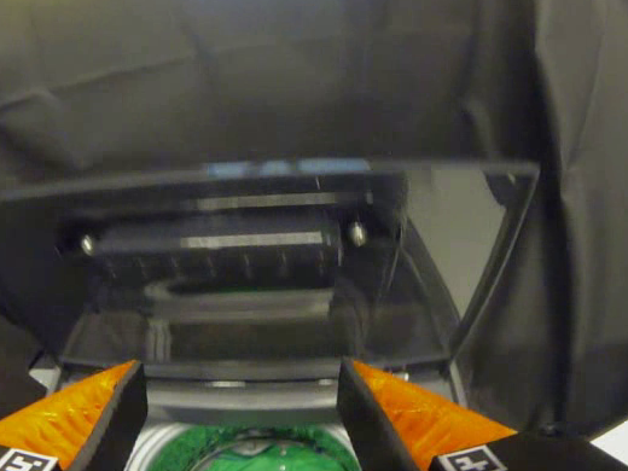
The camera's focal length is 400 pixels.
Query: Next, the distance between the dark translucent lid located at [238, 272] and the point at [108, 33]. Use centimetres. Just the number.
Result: 62
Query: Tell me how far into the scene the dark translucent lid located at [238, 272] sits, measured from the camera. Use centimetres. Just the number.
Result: 22
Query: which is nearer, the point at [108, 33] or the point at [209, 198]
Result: point at [209, 198]
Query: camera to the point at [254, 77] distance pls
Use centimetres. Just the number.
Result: 64
